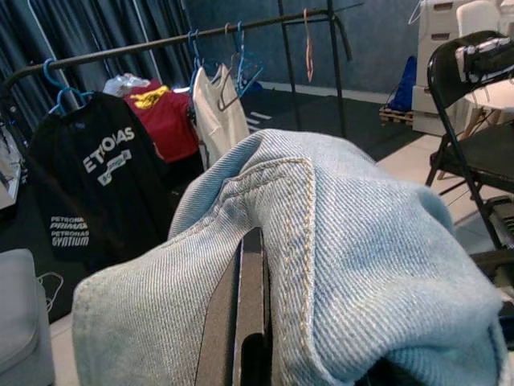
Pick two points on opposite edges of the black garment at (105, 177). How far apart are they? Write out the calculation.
Real size ≈ 34.3 cm
Edges: (38, 199), (161, 160)
Apparent size = √((161 − 38)² + (199 − 160)²) = 129 px
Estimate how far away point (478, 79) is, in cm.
107.8
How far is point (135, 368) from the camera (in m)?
0.104
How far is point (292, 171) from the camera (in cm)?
9.5
